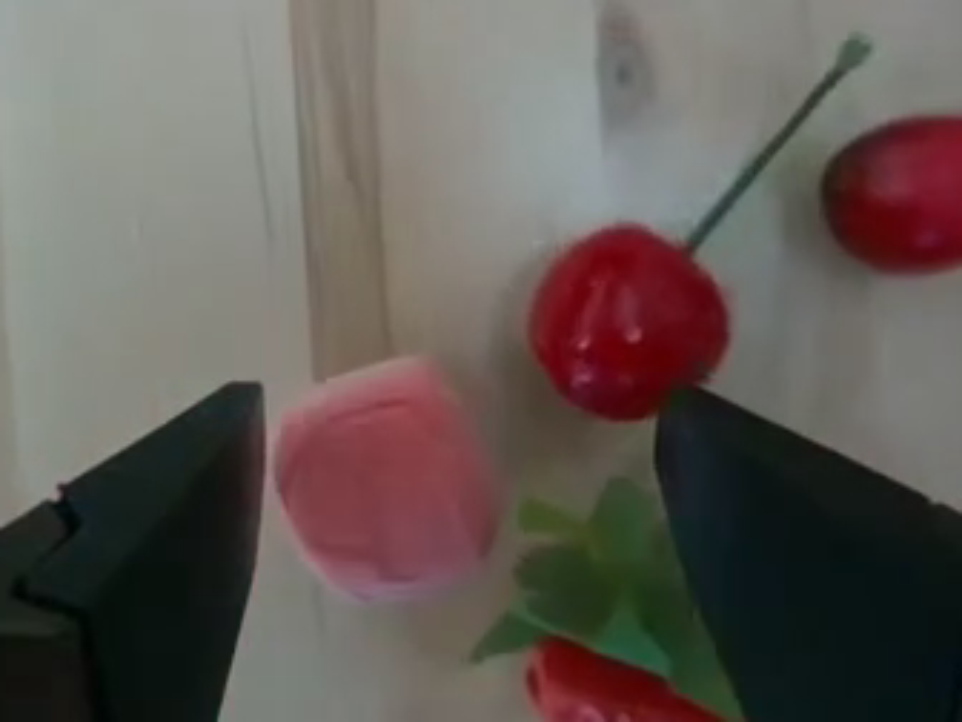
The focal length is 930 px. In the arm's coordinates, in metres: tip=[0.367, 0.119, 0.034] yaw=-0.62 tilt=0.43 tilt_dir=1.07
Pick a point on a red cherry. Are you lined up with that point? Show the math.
Red cherry: at (631, 310)
Where the gripper would land: (463, 418)
Offset right in the picture: about 0.022 m
Offset up in the picture: about 0.014 m
Picture right, in the arm's axes = (cos(yaw), sin(yaw)) = (cos(-0.62), sin(-0.62)) = (0.814, -0.581)
Picture up, in the arm's axes = (-sin(yaw), cos(yaw)) = (0.581, 0.814)
Move = offset right * picture right + offset up * picture up = 0.022 * (0.814, -0.581) + 0.014 * (0.581, 0.814) = (0.026, -0.001) m
Target = tip + move = (0.367, 0.119) + (0.026, -0.001) = (0.393, 0.118) m
Distance to move = sqrt(0.026^2 + (-0.001)^2) = 0.026 m
Lined up (within 0.02 m)? 0.026 >= 0.02, so no
